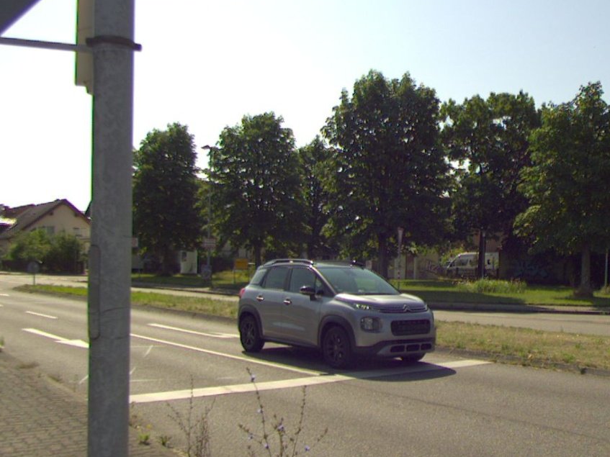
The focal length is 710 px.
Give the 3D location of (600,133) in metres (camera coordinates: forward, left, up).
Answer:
(32.77, -13.91, 4.31)

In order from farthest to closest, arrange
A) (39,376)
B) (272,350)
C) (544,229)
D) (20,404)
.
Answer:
(544,229) → (272,350) → (39,376) → (20,404)

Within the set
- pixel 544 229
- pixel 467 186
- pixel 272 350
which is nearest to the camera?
pixel 272 350

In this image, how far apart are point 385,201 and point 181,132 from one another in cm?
2269

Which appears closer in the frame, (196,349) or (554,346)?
(554,346)

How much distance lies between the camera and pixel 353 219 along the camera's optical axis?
4022 centimetres

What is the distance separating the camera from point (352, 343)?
10554mm

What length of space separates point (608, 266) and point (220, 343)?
139 ft

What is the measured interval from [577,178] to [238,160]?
883 inches

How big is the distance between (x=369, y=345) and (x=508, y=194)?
145 feet

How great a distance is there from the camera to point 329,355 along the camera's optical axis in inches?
429

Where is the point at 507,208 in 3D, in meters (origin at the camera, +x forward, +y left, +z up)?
(52.74, -15.22, 1.48)

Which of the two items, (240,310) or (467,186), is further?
(467,186)

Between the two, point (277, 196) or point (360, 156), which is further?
point (277, 196)

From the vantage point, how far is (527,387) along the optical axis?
28.5 ft

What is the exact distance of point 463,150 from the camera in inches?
2175

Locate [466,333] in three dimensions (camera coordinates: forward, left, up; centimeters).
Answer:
(1402, -324, -203)

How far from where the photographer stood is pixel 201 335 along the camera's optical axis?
15.5 metres

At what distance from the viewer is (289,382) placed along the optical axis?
9364mm

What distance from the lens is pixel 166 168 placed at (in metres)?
54.3

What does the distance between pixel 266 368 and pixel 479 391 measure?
3455 millimetres

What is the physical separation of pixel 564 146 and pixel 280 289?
23.9 m

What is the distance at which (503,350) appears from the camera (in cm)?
1159
